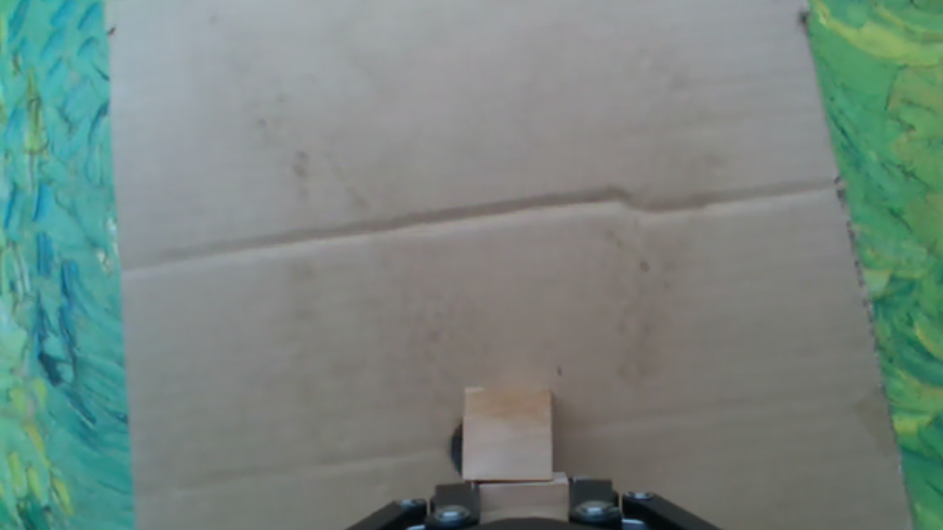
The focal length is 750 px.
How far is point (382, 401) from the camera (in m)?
0.286
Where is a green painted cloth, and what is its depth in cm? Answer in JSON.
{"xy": [935, 60], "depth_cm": 30.8}
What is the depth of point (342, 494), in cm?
28.2
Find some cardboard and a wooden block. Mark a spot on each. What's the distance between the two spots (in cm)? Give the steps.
Cardboard: at (467, 190), depth ~ 29.8 cm
Wooden block: at (507, 452), depth ~ 25.0 cm
Difference across the image ~ 9.5 cm
Depth difference = 29.8 - 25.0 = 4.8 cm
Straight-line distance = sqrt(difference across the image**2 + depth difference**2) = sqrt(9.5**2 + 4.8**2) = 10.6 cm
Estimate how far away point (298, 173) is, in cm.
30.1
